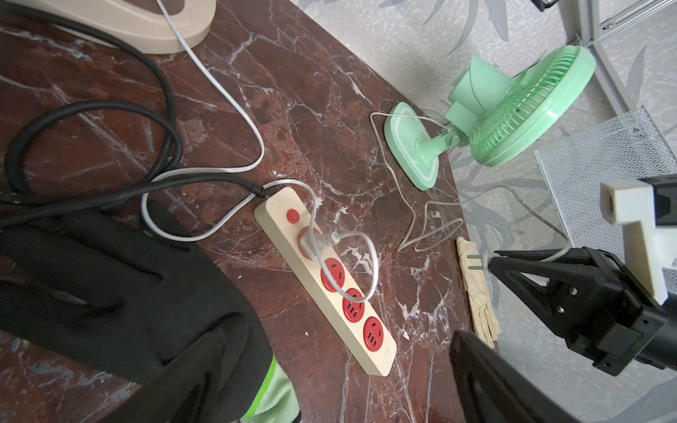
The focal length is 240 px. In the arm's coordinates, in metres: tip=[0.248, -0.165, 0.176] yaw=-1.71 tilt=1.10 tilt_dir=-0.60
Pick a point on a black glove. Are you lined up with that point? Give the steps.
Black glove: at (156, 293)
Spot straight below the gripper: (210, 339)
Offset right in the picture ≈ -0.051 m
Offset up in the picture ≈ 0.029 m
Picture right, in the arm's axes = (cos(yaw), sin(yaw)) = (cos(-1.71), sin(-1.71)) = (-0.139, -0.990)
Picture up, in the arm's axes = (-sin(yaw), cos(yaw)) = (0.990, -0.139)
Move = offset right × picture right + offset up × picture up = -0.051 × (-0.139, -0.990) + 0.029 × (0.990, -0.139) = (0.036, 0.046) m
Target = tip + move = (0.248, -0.165) + (0.036, 0.046) = (0.284, -0.119) m
Length of the move = √(0.036² + 0.046²) = 0.058 m
Lined up (within 0.02 m)? 0.058 ≥ 0.02, so no
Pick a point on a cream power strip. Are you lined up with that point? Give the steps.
Cream power strip: at (283, 215)
Spot straight below the gripper: (210, 339)
Offset right in the picture ≈ 0.041 m
Offset up in the picture ≈ 0.114 m
Picture right, in the arm's axes = (cos(yaw), sin(yaw)) = (cos(-1.71), sin(-1.71)) = (-0.139, -0.990)
Picture up, in the arm's axes = (-sin(yaw), cos(yaw)) = (0.990, -0.139)
Move = offset right × picture right + offset up × picture up = 0.041 × (-0.139, -0.990) + 0.114 × (0.990, -0.139) = (0.107, -0.056) m
Target = tip + move = (0.248, -0.165) + (0.107, -0.056) = (0.355, -0.221) m
Length of the move = √(0.107² + (-0.056)²) = 0.121 m
Lined up (within 0.02 m)? 0.121 ≥ 0.02, so no
